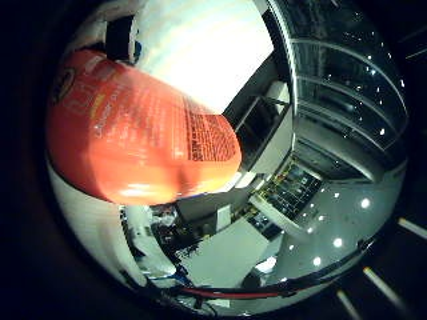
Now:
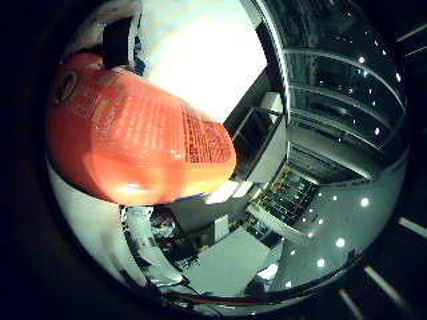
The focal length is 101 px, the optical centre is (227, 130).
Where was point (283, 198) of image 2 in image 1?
[286, 191]
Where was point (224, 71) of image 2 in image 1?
[227, 52]
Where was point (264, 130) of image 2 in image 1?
[270, 120]
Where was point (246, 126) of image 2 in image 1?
[251, 115]
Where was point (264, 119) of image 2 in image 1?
[270, 109]
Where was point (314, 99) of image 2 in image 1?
[322, 92]
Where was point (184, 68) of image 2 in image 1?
[183, 48]
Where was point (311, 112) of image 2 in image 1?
[318, 105]
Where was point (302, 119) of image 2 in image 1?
[309, 111]
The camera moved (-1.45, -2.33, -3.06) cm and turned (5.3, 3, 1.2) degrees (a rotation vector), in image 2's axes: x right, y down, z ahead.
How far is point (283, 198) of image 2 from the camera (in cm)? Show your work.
Match in image 1: (286, 191)
Lens distortion: too large to triangulate
Estimated depth ≈ 410.2 cm
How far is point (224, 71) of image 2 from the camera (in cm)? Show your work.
Match in image 1: (227, 52)
Lens distortion: too large to triangulate
Estimated depth ≈ 40.8 cm
